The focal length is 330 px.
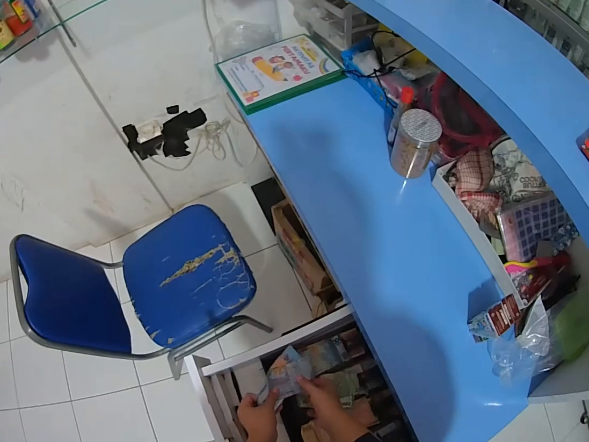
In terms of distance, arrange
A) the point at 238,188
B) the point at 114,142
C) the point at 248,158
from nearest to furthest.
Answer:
the point at 114,142 → the point at 248,158 → the point at 238,188

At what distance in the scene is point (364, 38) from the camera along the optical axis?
0.828m

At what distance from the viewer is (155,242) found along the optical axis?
0.990 metres

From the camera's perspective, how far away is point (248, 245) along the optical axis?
4.759 feet

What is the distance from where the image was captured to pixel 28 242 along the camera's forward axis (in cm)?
63.6

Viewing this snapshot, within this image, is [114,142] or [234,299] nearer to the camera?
[234,299]

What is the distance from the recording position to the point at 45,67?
69.1cm

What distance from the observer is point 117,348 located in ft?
2.554

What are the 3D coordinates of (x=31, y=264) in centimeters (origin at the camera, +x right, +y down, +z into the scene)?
(-63.5, 11.9, 61.7)

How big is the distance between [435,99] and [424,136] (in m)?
0.107

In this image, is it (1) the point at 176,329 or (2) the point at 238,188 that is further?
(2) the point at 238,188

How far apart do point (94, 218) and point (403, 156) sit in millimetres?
1339

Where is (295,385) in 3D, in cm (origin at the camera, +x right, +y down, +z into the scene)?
(1.2, 32.1, 59.3)

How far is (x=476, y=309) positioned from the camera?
1.887 feet

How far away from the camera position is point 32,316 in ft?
1.786

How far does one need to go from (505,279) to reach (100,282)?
3.483 ft

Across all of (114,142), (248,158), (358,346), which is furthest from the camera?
(248,158)

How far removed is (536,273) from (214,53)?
43.03 inches

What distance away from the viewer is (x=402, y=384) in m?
0.524

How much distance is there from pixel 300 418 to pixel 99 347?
1.779ft

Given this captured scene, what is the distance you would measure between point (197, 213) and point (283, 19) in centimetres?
68.9

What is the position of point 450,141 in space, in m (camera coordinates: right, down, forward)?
(0.366, -0.175, 0.691)

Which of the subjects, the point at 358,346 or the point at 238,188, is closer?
the point at 358,346
